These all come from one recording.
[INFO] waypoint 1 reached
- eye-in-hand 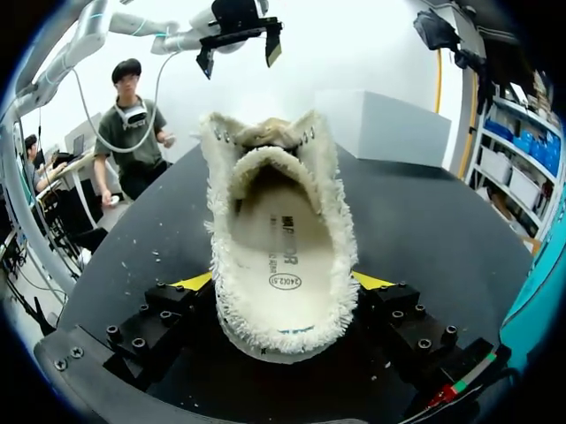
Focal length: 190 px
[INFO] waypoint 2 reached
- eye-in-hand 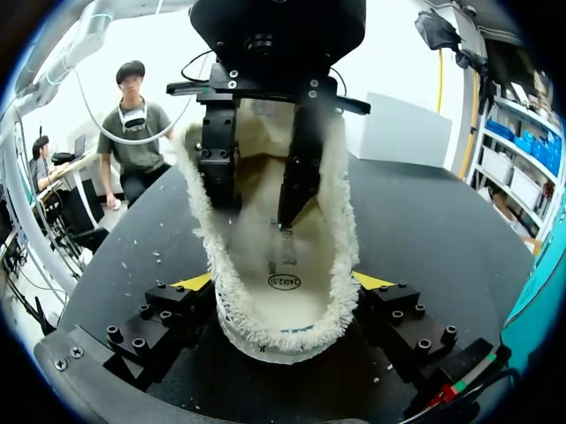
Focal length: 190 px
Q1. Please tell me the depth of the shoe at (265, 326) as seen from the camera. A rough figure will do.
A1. Its depth is about 7cm.

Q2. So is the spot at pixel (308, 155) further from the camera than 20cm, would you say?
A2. no

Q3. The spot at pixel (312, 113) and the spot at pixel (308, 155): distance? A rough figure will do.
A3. I get 3cm.

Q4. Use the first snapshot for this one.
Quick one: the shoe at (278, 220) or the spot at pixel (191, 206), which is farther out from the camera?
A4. The spot at pixel (191, 206) is the farther one.

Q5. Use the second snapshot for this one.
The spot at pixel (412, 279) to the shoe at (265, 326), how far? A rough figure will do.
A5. My estimate is 12cm.

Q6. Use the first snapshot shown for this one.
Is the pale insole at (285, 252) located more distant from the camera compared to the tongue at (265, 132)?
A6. no

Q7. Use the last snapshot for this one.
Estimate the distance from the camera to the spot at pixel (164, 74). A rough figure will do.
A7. Close to 106cm.

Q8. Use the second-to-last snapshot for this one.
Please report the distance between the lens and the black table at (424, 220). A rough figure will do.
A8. About 18cm from the camera.

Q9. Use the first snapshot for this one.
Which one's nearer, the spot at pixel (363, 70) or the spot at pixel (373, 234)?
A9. The spot at pixel (373, 234) sits closer.

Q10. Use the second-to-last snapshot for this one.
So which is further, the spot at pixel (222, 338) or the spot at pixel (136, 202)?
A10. The spot at pixel (136, 202).

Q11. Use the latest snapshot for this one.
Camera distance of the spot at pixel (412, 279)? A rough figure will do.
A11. The depth is 12cm.

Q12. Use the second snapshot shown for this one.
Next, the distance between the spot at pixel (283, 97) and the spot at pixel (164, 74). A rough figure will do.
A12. Approximately 182cm.

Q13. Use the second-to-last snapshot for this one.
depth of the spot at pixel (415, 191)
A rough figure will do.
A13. It's roughly 24cm from the lens.

